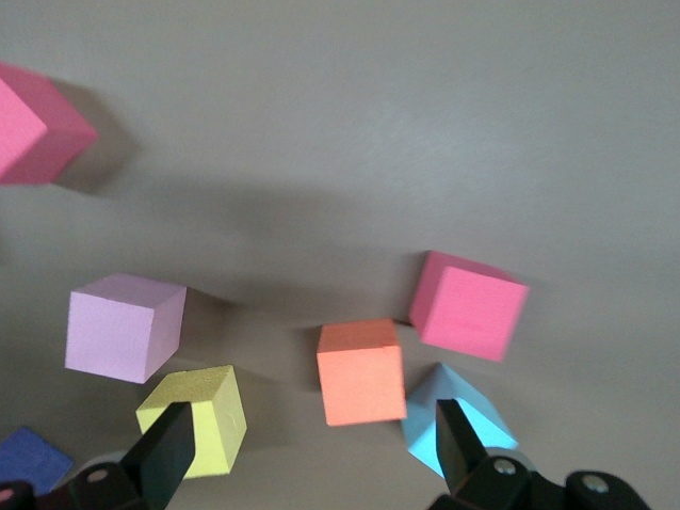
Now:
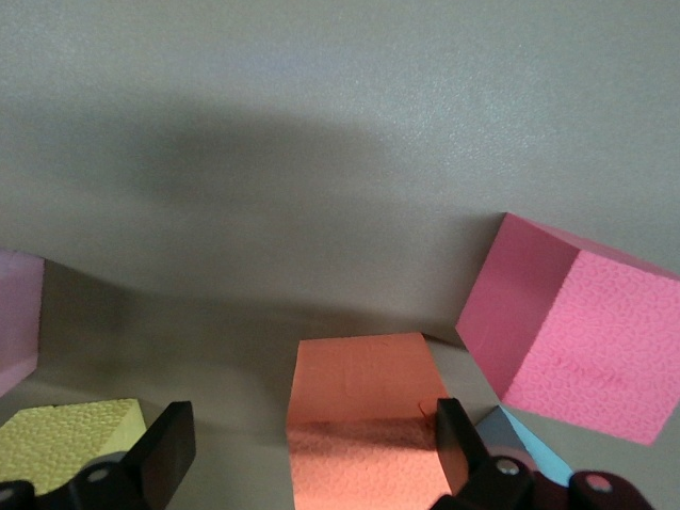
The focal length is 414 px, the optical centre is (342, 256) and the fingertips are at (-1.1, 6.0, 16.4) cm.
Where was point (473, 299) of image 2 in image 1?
[416, 297]
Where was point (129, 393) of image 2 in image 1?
[228, 361]
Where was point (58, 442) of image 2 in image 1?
[188, 394]
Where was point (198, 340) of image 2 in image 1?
[266, 328]
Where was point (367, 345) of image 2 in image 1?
[360, 326]
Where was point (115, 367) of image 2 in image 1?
[220, 346]
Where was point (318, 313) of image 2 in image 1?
[333, 308]
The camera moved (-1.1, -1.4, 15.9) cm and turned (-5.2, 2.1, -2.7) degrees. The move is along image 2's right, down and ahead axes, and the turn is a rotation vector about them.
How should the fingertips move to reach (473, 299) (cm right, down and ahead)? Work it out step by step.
Same point in image 1: (416, 297)
Lens distortion: small
Corrected for the turn = (416, 297) rotated by (5.2, -2.1, 2.7) degrees = (399, 262)
Shift in x = 399 - 473 = -74 px
Pixels from centre = 399 - 342 = 57 px
Depth = (focal length * move right - pixels from centre * move ahead) / shift = (414 * (-1.1) - 57 * 15.9) / (-74) = (-455.4 - 906.3) / (-74) = -1361.7 / (-74) = 18.4 cm
Right of the camera = (x - centre x) * depth / focal length = (473 - 342) * 18.4 / 414 = 5.8 cm
Down from the camera = (y - centre y) * depth / focal length = (299 - 256) * 18.4 / 414 = 1.9 cm
From the fingertips = (right, down, depth) - fingertips = (5.8, 1.9, 18.4) - (-1.1, 6.0, 16.4) = (6.9, -4.1, 2.0) cm
Between the fingers? no
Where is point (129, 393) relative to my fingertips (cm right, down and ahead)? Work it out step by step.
Same point in image 1: (228, 361)
Lens distortion: small
Corrected for the turn = (228, 361) rotated by (5.2, -2.1, 2.7) degrees = (210, 317)
Shift in x = 210 - 129 = 81 px
Pixels from centre = 210 - 342 = -132 px
Depth = (focal length * move right - pixels from centre * move ahead) / shift = (414 * (-1.1) - (-132) * 15.9) / 81 = (-455.4 - (-2098.8)) / 81 = 1643.4 / 81 = 20.3 cm
Right of the camera = (x - centre x) * depth / focal length = (129 - 342) * 20.3 / 414 = -10.4 cm
Down from the camera = (y - centre y) * depth / focal length = (393 - 256) * 20.3 / 414 = 6.7 cm
From the fingertips = (right, down, depth) - fingertips = (-10.4, 6.7, 20.3) - (-1.1, 6.0, 16.4) = (-9.3, 0.7, 3.9) cm
Between the fingers? no
